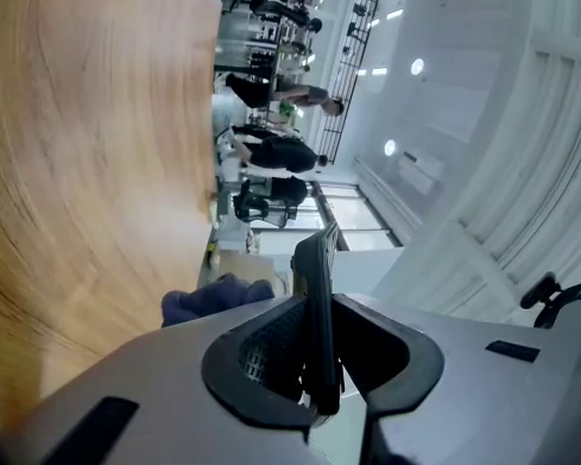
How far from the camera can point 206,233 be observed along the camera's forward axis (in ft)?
2.795

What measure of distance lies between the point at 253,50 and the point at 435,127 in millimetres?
5069

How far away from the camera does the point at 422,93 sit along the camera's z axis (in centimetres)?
337.4

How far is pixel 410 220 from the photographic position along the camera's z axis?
4.131 metres

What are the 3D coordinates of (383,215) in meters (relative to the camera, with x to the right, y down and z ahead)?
(2.924, -0.474, 5.185)

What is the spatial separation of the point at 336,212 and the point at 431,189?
2.725m

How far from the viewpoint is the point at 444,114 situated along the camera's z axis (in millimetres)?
2939

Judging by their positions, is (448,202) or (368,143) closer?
(448,202)

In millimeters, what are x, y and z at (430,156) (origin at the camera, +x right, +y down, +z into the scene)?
(3725, -1952, 3622)

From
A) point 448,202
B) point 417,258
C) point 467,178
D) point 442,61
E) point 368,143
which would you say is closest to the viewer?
point 467,178

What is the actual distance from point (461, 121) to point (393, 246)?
3703 mm

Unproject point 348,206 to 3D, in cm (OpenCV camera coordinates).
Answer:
(182.7, -80.4, 538.0)

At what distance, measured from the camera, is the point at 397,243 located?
4502 mm

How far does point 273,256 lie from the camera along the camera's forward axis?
10.937 feet

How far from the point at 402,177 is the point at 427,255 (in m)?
4.141

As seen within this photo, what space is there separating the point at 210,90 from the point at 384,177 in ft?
20.428

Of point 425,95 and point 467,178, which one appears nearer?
point 467,178

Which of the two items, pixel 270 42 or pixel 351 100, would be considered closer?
pixel 270 42

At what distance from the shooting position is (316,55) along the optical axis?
12.618 ft

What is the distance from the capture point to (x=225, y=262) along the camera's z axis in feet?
8.954

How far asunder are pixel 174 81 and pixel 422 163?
5555 mm

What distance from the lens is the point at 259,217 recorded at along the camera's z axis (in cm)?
247.3

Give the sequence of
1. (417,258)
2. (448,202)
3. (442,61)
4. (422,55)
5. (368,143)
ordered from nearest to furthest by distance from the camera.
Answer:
(448,202) → (417,258) → (442,61) → (422,55) → (368,143)
